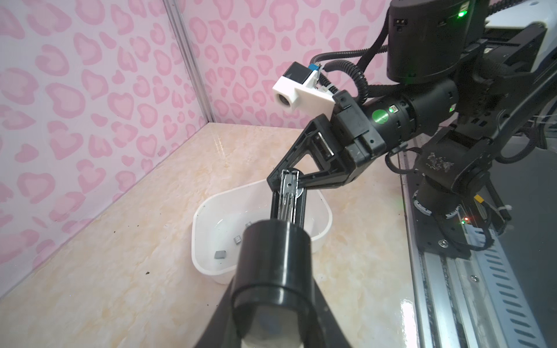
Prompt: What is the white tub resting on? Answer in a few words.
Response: On the table

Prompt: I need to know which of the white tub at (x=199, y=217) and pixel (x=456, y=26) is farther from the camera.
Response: The white tub at (x=199, y=217).

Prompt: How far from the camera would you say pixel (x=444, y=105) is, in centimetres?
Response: 19.3 centimetres.

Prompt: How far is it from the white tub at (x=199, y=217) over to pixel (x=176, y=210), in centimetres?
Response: 14.5 centimetres.

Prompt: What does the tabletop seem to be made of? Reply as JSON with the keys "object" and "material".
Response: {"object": "tabletop", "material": "wood"}

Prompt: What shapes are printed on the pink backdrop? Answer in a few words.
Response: Hearts

